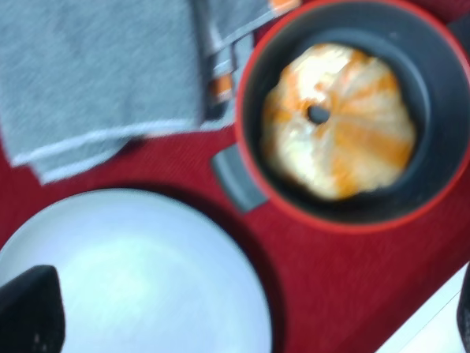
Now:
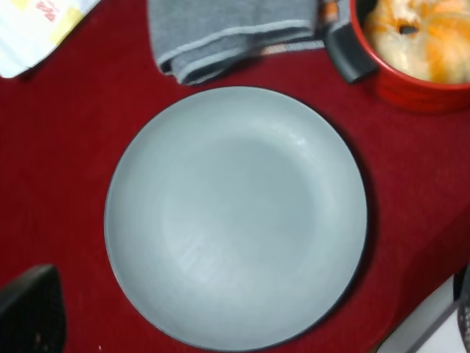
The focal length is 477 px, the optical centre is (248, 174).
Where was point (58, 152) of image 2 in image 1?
out of view
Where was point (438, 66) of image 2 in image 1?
[346, 181]
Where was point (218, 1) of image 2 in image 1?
[76, 93]
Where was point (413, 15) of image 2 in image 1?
[323, 98]
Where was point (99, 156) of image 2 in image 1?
out of view
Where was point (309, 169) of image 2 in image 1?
[210, 279]
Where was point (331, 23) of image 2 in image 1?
[226, 101]
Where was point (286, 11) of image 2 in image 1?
[164, 108]
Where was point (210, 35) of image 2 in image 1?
[71, 140]
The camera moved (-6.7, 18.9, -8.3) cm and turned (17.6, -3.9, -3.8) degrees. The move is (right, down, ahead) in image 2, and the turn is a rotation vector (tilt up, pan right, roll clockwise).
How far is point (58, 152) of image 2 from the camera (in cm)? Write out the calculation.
In image 1: out of view, so can't triangulate
Estimated depth ≈ 45.3 cm
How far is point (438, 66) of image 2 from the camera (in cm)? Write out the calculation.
In image 1: (346, 181)
Lens distortion: small
Without the rotation = (346, 181) rotated by (-17.6, 3.9, 3.8) degrees = (381, 343)
Disparity in y = 343 - 66 = 277 px
Pixels from centre = 343 - 174 = 169 px
Depth = (focal length * move down - pixels from centre * move ahead) / disparity = (477 * 18.9 - 169 * (-8.3)) / 277 = (9015.3 - (-1402.7)) / 277 = 10418 / 277 = 37.6 cm
